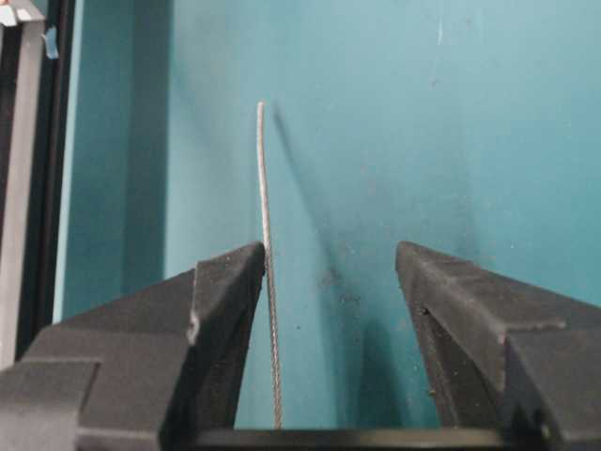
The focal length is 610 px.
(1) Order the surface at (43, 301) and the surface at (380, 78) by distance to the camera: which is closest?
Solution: the surface at (43, 301)
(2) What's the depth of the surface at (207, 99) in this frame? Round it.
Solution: around 21 centimeters
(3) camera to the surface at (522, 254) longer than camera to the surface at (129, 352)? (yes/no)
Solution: yes
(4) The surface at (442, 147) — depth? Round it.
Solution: around 20 centimeters
